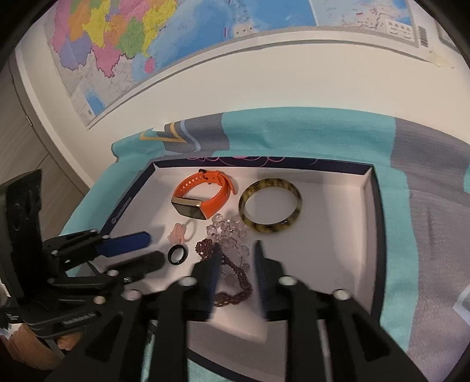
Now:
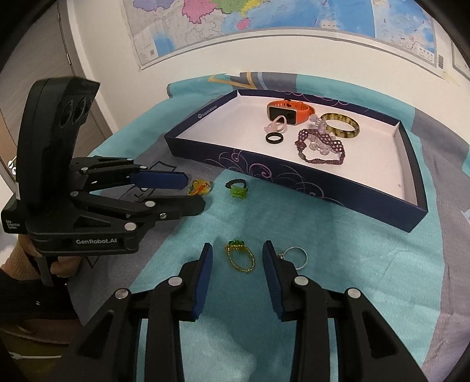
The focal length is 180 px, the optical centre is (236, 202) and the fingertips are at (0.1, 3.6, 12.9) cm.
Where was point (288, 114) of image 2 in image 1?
[191, 209]
